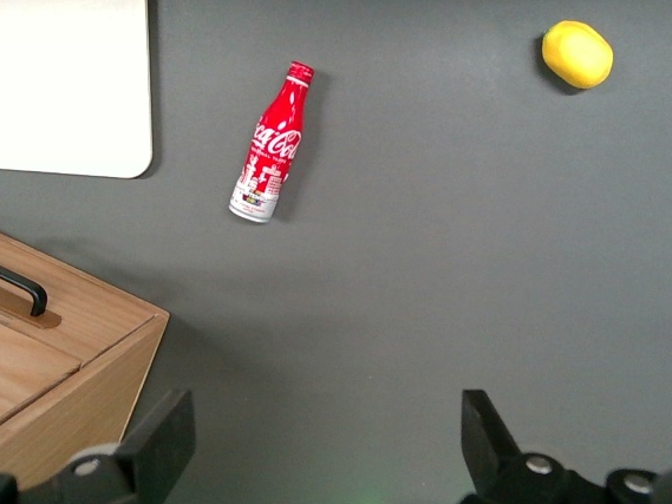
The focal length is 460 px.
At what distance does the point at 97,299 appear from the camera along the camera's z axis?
0.58 metres

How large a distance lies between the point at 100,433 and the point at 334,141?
45.9 cm

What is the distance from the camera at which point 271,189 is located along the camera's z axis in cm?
53.4

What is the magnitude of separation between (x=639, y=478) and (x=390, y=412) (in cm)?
57.3

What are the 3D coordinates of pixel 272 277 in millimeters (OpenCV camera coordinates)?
(-83, 34, 603)

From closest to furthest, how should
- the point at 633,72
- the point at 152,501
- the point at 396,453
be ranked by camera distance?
the point at 152,501 → the point at 633,72 → the point at 396,453

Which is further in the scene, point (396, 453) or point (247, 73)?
point (396, 453)

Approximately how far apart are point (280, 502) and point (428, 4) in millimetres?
704

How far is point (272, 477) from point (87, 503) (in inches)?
25.83

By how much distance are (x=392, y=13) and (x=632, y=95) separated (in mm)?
292

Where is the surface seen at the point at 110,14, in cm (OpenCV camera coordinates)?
(-27.0, -28.5, 54.5)

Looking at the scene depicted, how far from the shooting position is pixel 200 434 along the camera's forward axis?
66.9 cm

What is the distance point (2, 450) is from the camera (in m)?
0.37

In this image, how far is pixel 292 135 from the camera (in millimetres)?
517

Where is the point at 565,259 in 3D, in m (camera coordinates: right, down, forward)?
(0.287, 0.009, 0.558)

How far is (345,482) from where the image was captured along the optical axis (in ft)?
2.18

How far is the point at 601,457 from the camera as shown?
2.022ft

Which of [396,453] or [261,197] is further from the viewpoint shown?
[396,453]

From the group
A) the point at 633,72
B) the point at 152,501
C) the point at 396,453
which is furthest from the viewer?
the point at 396,453

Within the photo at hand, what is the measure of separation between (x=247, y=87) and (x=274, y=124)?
8.0 cm

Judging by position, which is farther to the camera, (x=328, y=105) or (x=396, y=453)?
(x=396, y=453)

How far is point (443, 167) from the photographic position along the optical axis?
0.55 meters

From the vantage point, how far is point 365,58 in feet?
1.73
